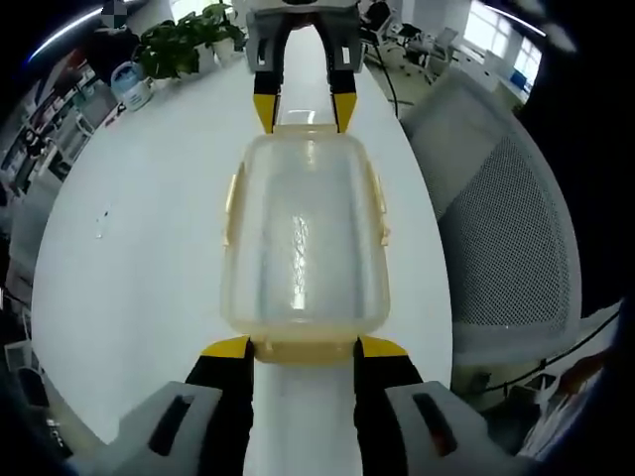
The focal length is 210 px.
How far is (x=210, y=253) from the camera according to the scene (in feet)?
0.773

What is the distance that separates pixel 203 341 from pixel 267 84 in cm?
26.8

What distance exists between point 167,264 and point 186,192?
113 mm

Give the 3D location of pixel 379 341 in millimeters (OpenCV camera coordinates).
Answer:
(35, 53, 97)

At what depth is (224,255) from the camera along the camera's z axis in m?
0.234

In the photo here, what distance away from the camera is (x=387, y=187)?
27.1 centimetres

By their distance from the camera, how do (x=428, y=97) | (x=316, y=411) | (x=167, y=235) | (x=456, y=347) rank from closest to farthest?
1. (x=316, y=411)
2. (x=456, y=347)
3. (x=167, y=235)
4. (x=428, y=97)

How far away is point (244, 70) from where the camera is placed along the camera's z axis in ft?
1.509

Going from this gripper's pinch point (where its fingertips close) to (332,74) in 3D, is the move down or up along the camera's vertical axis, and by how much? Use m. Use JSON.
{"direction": "up", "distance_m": 0.190}

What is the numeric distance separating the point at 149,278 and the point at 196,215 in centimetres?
11.4

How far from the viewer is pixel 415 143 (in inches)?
13.46

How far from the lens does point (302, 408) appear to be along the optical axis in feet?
0.548

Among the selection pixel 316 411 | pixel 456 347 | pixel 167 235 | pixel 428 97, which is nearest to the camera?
pixel 316 411

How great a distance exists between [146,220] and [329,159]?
29.3 cm

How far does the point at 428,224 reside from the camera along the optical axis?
0.249 m

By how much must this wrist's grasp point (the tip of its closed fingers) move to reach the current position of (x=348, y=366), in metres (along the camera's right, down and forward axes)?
(0.039, 0.079, 0.061)

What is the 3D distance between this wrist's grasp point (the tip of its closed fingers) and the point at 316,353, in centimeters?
2.3

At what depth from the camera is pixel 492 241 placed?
7.47 inches

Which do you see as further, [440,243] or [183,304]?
[440,243]

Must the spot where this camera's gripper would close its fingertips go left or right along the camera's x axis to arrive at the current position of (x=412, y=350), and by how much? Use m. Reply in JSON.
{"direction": "right", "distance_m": 0.112}

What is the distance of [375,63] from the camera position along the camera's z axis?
2063 mm

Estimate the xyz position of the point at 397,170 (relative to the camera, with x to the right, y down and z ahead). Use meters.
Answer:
(0.127, -0.105, 0.286)

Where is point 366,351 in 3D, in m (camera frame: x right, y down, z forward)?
(0.026, 0.054, 0.089)

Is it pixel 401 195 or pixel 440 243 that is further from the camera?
pixel 401 195

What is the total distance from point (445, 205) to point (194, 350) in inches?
15.61

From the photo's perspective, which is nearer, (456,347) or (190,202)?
(456,347)

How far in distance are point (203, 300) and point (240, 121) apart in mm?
322
